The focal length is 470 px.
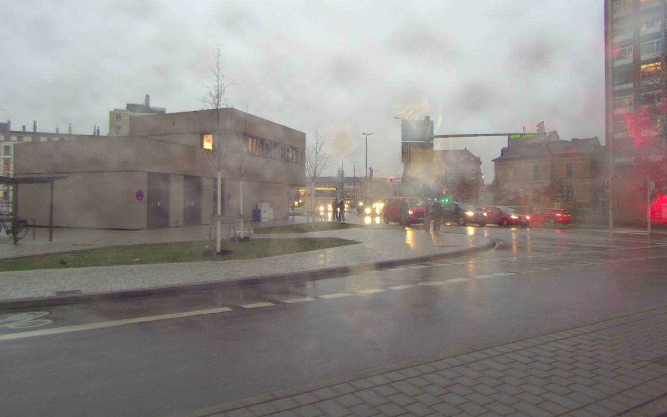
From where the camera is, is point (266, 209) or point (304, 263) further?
point (266, 209)

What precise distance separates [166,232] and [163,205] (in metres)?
2.56

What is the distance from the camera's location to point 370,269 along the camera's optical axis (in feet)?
34.3

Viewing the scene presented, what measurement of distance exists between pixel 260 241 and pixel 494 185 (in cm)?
5524

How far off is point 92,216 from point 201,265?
1641 centimetres

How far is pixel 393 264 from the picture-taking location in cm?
1074

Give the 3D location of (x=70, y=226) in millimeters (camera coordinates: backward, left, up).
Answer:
(-23737, 13933, -959)

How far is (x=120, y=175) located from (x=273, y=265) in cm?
1616

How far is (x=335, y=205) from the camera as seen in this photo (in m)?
38.2

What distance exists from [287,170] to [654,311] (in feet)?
84.8

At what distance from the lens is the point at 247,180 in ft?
109

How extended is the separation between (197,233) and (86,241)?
4941 mm

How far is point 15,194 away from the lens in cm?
2524

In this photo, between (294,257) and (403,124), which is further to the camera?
(403,124)

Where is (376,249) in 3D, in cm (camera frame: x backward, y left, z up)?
(-1343, -119, -111)

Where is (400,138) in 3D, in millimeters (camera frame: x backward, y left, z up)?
(-26906, -3756, 3812)

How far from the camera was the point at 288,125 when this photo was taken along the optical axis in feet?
130

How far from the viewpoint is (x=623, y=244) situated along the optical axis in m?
28.0

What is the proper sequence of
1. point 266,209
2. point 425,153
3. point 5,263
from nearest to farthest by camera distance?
1. point 5,263
2. point 425,153
3. point 266,209

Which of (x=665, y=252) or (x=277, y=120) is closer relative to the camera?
(x=665, y=252)

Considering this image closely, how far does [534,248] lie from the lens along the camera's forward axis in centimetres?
6092

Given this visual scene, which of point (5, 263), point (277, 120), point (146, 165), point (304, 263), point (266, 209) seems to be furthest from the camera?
point (277, 120)

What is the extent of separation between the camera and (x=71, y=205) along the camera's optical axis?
23.8 meters
